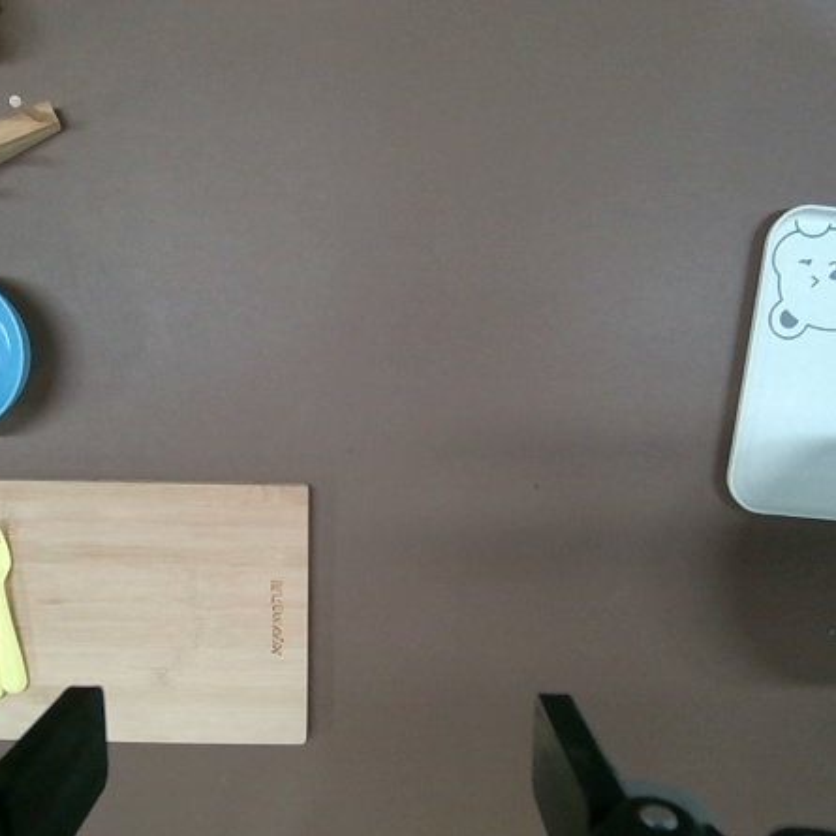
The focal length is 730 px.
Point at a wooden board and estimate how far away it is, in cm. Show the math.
Pixel: (158, 592)
Endpoints: (114, 739), (118, 483)
Span in pixels = sqrt((118 - 114)^2 + (739 - 483)^2) = 256 px
True span ≈ 23.4 cm
Distance = focal length * true span / span in pixels = 730 * 23.4 / 256 = 66.7 cm
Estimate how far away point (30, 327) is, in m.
0.617
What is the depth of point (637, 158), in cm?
60.8
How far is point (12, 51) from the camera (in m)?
0.585
